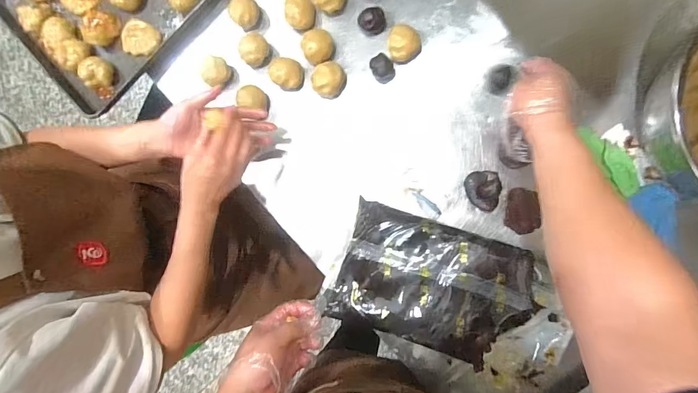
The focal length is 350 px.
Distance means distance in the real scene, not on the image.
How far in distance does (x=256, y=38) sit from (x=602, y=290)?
0.623m

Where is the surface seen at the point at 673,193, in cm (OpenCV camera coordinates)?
(46.4, -0.4, 50.7)

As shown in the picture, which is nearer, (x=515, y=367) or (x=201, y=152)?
(x=201, y=152)

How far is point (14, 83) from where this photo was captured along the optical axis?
1.739m

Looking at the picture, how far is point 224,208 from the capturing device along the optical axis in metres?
0.781

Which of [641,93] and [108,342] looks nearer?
[108,342]

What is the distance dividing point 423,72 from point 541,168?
300 mm

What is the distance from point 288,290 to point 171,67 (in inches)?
20.27

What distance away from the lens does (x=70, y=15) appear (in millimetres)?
722

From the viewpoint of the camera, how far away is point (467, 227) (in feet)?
1.998

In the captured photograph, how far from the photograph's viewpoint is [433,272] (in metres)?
0.545

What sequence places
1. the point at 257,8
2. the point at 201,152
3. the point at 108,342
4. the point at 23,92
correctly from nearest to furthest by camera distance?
the point at 108,342 → the point at 201,152 → the point at 257,8 → the point at 23,92

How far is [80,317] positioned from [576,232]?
52.8cm

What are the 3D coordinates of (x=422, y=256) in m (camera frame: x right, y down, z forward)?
(0.114, 0.093, 0.551)

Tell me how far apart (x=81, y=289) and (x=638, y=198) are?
0.779 metres

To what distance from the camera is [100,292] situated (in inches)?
17.83

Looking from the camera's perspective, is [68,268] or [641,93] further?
[641,93]

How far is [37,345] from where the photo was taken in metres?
0.341

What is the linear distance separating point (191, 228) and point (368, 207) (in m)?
0.275

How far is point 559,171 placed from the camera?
386 mm

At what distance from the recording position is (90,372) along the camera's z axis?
39.0 centimetres

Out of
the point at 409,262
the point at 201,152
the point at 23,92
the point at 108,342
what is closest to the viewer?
the point at 108,342

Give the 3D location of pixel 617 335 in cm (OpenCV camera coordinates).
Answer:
(22.0, 11.4, 29.1)
